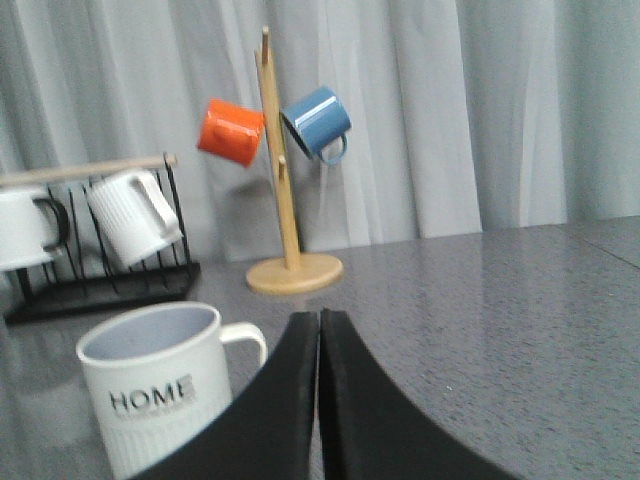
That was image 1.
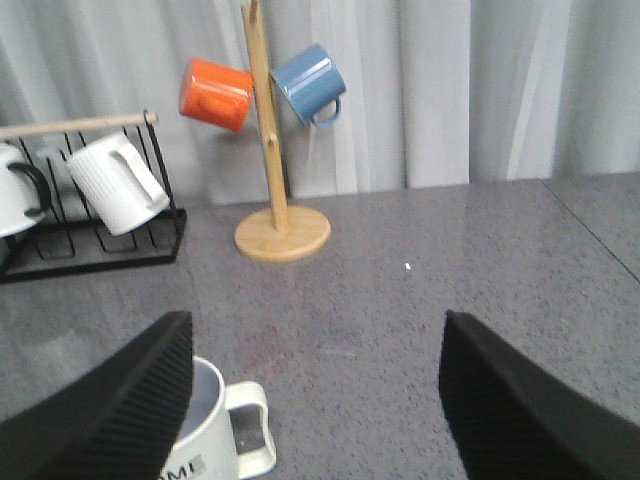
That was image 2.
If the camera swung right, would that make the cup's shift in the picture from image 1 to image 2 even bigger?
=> yes
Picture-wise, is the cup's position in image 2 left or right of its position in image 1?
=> left
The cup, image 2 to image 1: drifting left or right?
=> right
